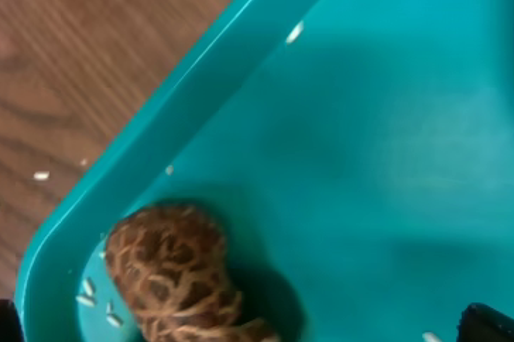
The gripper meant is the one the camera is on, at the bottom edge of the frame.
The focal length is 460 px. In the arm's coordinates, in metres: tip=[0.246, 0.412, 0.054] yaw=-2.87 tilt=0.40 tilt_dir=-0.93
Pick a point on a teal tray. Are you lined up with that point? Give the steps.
Teal tray: pixel (374, 142)
Going straight down, the gripper lands at: (263, 255)
Gap right in the picture ≈ 0.034 m
Gap up in the picture ≈ 0.038 m
Picture right, in the arm's axes = (cos(yaw), sin(yaw)) = (cos(-2.87), sin(-2.87)) = (-0.963, -0.268)
Picture up, in the arm's axes = (-sin(yaw), cos(yaw)) = (0.268, -0.963)
Move = gap right × picture right + gap up × picture up = 0.034 × (-0.963, -0.268) + 0.038 × (0.268, -0.963) = (-0.023, -0.046) m
New position = tip + move = (0.246, 0.412) + (-0.023, -0.046) = (0.223, 0.366) m
Distance to move = √((-0.023)² + (-0.046)²) = 0.051 m
Lined up (within 0.02 m)? 0.051 ≥ 0.02, so no
